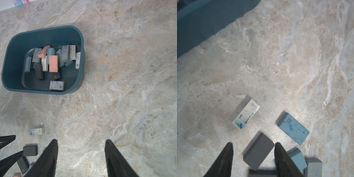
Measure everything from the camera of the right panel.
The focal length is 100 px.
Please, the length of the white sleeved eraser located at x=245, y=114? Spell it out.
four centimetres
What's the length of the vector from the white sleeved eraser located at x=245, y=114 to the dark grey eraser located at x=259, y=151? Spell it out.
five centimetres
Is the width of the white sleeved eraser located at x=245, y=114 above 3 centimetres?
no
